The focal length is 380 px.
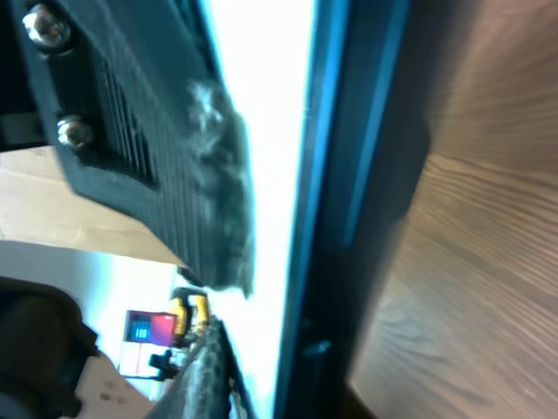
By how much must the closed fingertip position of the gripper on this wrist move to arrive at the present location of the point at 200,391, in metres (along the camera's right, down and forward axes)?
(-0.012, -0.004, -0.032)

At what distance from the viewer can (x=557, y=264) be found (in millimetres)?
238

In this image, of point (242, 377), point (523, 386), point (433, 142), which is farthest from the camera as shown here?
point (433, 142)

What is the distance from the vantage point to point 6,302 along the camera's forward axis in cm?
24.9

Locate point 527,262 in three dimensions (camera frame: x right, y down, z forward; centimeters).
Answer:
(17.1, 3.6, 25.9)

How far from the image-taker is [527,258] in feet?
0.852

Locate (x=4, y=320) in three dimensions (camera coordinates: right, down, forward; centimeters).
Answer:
(-17.9, 7.2, 24.2)

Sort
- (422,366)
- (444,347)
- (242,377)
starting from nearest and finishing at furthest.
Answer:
(242,377), (444,347), (422,366)

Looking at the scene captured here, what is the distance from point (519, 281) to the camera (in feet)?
0.863

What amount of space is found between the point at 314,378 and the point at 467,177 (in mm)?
320

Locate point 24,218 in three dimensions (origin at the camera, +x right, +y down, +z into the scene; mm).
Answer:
(-526, 18, 770)

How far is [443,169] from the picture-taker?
14.33 inches

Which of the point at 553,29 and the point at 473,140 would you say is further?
the point at 473,140

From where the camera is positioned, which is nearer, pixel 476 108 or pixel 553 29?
pixel 553 29

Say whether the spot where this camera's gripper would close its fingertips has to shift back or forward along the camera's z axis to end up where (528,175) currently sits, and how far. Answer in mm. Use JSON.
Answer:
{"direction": "forward", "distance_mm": 176}

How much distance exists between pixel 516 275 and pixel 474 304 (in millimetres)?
45

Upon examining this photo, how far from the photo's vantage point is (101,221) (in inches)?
31.11

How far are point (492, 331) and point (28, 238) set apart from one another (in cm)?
84.3

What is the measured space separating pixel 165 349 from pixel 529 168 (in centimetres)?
252.5

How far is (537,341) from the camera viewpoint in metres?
0.241

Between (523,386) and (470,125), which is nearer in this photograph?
(523,386)

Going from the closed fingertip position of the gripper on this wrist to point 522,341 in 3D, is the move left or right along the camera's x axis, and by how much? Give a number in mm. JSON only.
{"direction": "right", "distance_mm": 164}

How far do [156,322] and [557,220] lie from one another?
2.703 m

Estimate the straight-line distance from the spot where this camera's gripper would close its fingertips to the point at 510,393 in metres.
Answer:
0.240

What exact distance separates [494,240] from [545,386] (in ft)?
0.338

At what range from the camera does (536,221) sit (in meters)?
0.258

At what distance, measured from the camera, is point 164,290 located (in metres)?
3.531
